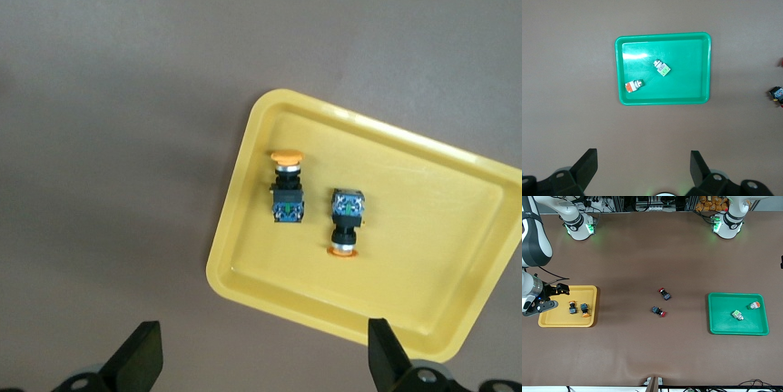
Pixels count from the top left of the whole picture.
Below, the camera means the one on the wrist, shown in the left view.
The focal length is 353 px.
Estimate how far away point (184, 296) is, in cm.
47.8
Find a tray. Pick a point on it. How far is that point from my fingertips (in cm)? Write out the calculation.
Where the fingertips would meet: at (265, 325), depth ≈ 16.4 cm
Tray: at (423, 241), depth ≈ 43.1 cm
Ahead = object depth - fingertip depth = 43.1 - 16.4 = 26.7 cm
Right of the fingertips ≈ 17.7 cm
Down from the fingertips ≈ -0.5 cm
Total distance = √(ahead² + right² + down²) = √(26.7² + 17.7² + (-0.5)²) = 32.0 cm
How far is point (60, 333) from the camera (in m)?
0.510
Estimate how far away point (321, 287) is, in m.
0.458
